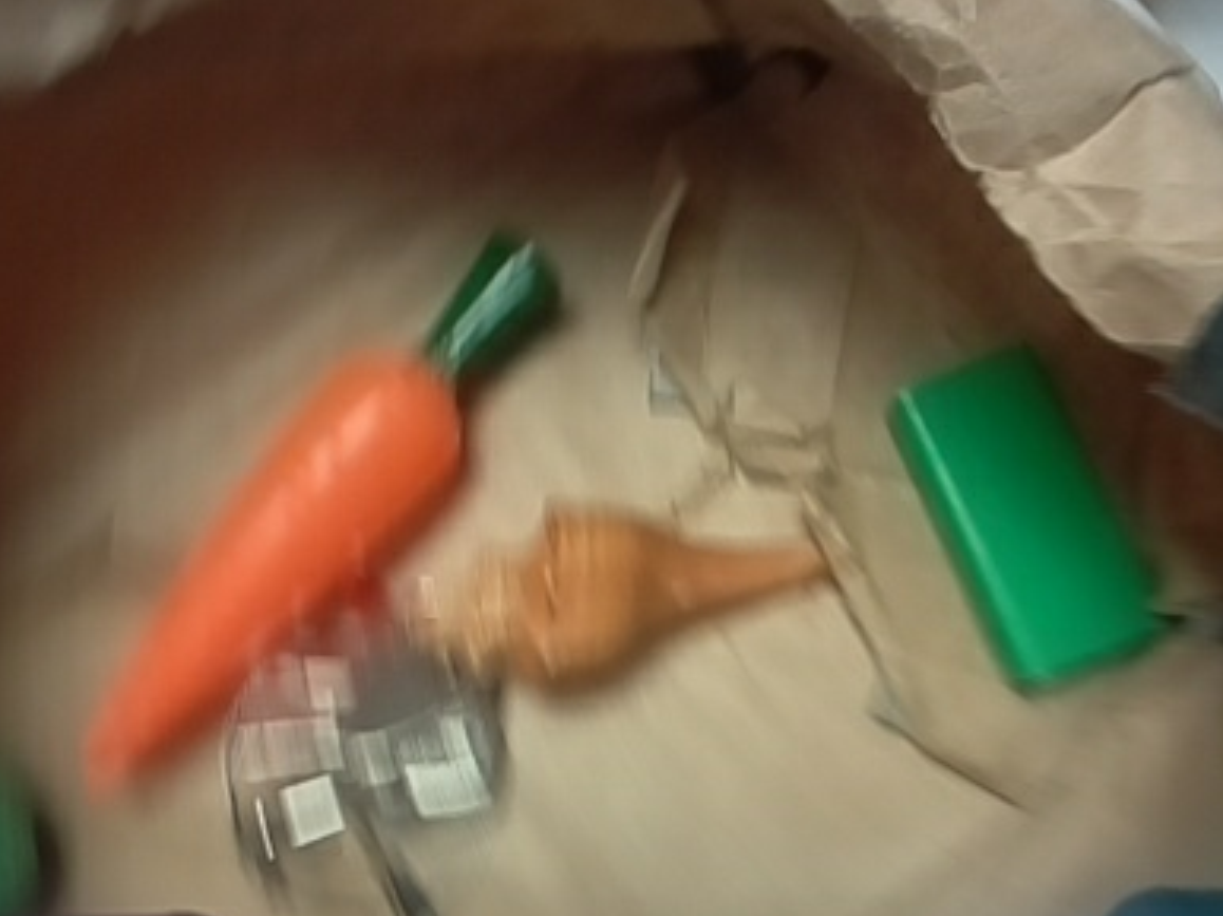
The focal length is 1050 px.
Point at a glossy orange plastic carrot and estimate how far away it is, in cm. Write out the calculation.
Location: (362, 467)
Opposite edges: (97, 791), (536, 254)
Apparent span = sqrt((536 - 97)^2 + (791 - 254)^2) = 694 px
Actual span: about 13.4 cm
Depth = focal length * actual span / apparent span = 1050 * 13.4 / 694 = 20.3 cm
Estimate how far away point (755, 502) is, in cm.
20.7
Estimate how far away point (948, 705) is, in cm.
19.8
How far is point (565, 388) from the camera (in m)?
0.21
